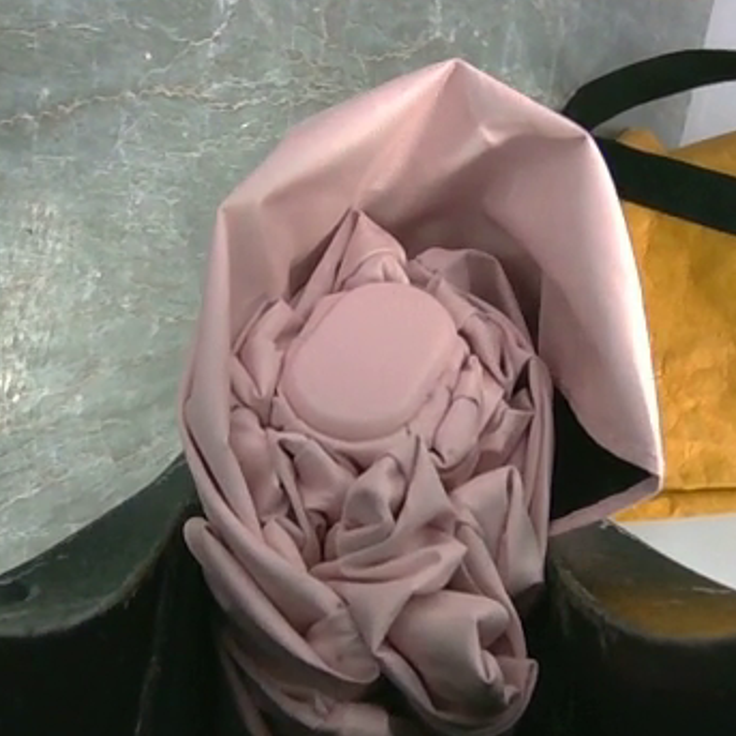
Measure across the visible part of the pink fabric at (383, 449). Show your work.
True size ~ 5.1 cm
Edges: (188, 457), (658, 438)
Size in pixels = sqrt((658 - 188)**2 + (457 - 438)**2) = 470 px
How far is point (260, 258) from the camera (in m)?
0.092
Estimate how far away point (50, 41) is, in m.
0.234
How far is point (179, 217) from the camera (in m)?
0.288
